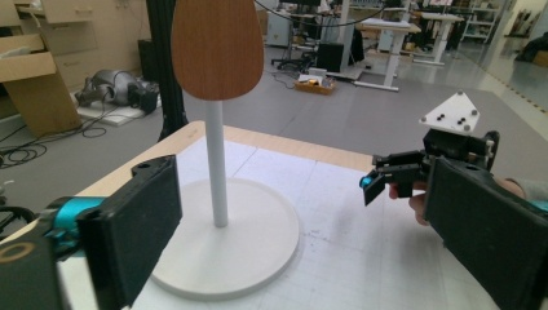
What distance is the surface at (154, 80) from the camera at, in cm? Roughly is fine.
294 centimetres
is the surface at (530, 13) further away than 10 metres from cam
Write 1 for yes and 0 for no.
0
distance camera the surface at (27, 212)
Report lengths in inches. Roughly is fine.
43 inches
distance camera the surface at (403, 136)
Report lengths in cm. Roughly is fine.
210 centimetres
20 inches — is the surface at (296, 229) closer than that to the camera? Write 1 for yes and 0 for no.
1
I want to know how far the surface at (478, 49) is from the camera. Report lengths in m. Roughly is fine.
4.94 metres
